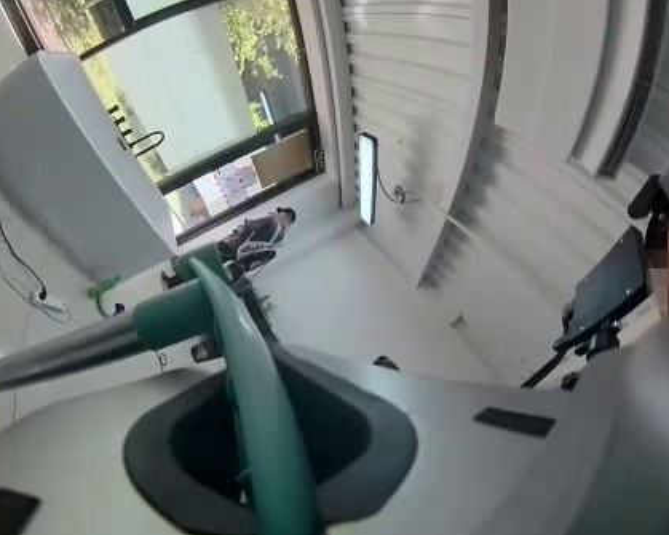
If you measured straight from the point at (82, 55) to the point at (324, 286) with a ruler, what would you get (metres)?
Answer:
The real-world distance between the point at (82, 55) and the point at (324, 286) is approximately 6.40 m.
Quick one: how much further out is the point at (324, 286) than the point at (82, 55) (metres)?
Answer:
Seen from the camera, the point at (324, 286) lies further off than the point at (82, 55) by about 4.35 m.
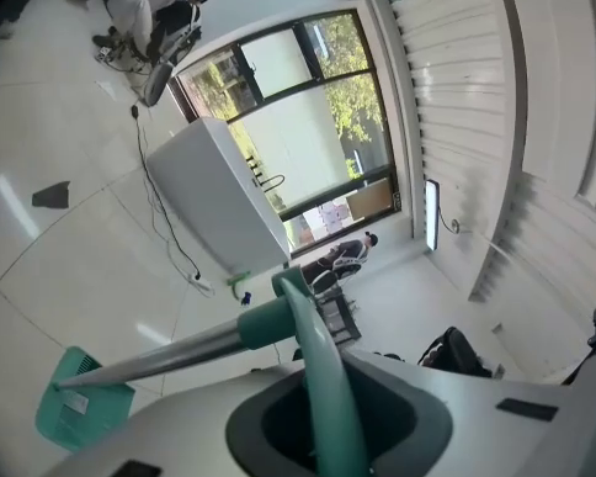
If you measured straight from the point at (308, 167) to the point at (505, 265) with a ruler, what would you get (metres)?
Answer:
The real-world distance between the point at (308, 167) and the point at (505, 265) is approximately 5.22 m.
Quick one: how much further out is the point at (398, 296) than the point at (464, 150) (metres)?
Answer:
Seen from the camera, the point at (398, 296) lies further off than the point at (464, 150) by about 2.24 m.
